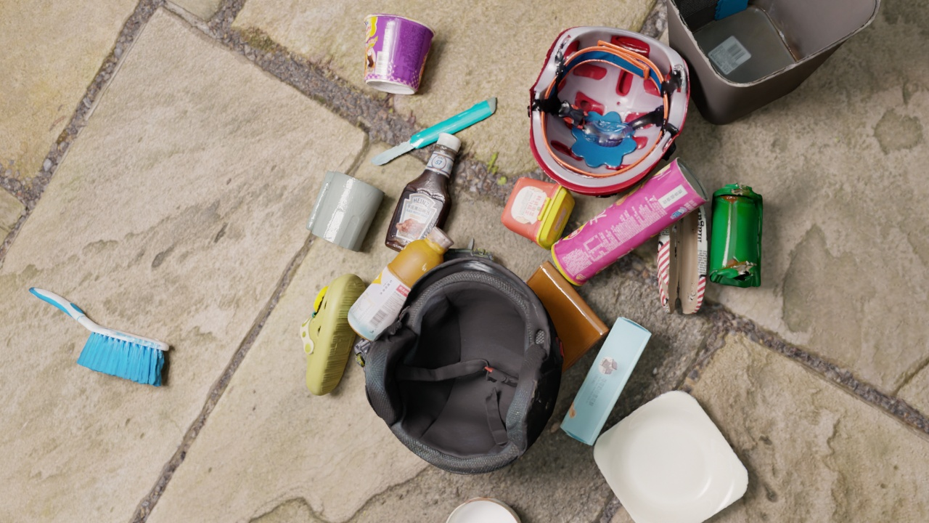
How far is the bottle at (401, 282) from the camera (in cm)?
96.5
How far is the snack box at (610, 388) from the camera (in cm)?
91.4
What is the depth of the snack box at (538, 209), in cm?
96.5
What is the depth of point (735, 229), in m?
0.846
